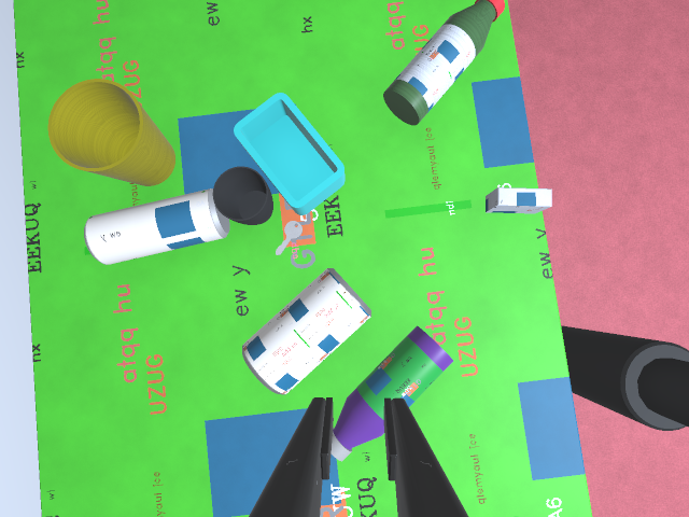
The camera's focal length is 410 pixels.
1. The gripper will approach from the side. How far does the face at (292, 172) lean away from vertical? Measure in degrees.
90 degrees
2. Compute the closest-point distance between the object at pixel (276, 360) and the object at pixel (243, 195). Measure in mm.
81mm
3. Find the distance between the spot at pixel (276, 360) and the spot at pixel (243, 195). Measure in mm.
187mm
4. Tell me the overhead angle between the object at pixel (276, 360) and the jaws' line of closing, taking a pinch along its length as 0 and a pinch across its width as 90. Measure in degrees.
42 degrees
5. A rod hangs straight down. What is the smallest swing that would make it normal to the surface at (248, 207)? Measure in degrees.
0 degrees
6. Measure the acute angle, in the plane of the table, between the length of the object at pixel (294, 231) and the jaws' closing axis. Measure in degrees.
65 degrees
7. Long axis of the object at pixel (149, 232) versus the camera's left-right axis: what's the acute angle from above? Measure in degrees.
13 degrees
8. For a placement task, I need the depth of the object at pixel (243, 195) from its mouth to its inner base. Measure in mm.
63mm
